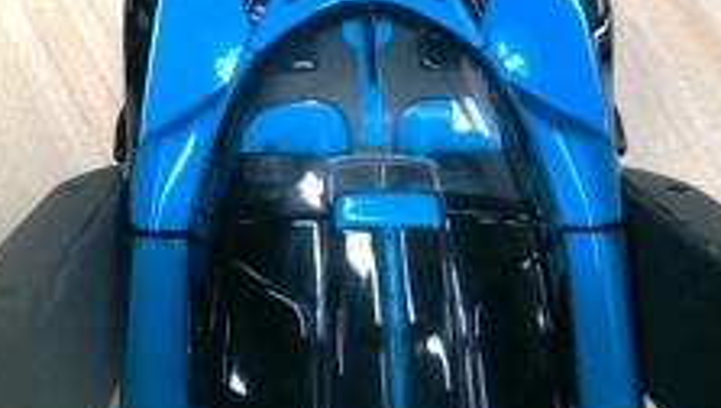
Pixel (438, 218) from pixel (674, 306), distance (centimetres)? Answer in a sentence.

The distance is about 3 cm.

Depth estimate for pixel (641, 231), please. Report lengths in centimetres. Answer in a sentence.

The depth is 8 cm.

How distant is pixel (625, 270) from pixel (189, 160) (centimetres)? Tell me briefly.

About 5 cm.

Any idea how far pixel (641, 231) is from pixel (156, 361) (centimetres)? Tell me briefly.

Close to 5 cm.

